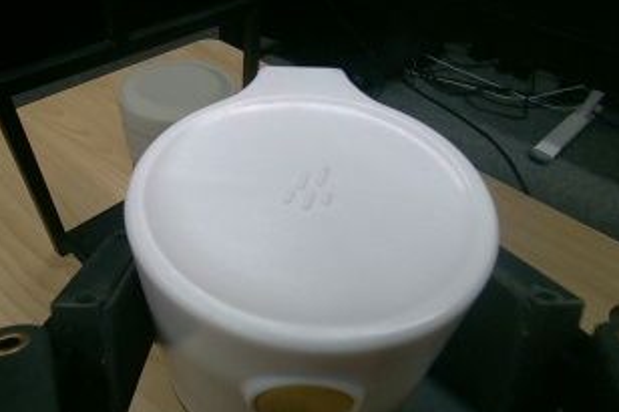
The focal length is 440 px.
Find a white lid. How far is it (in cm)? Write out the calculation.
Position in the image: (312, 224)
Edge pixels: (167, 132), (459, 314)
Span in pixels = √((459 − 167)² + (314 − 132)²) = 344 px
Physical span ≈ 5.6 cm
Depth = focal length × physical span ÷ span in pixels = 440 × 5.6 ÷ 344 = 7.2 cm
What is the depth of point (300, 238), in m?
0.07
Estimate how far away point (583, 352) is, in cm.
6.6
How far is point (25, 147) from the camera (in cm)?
25.7
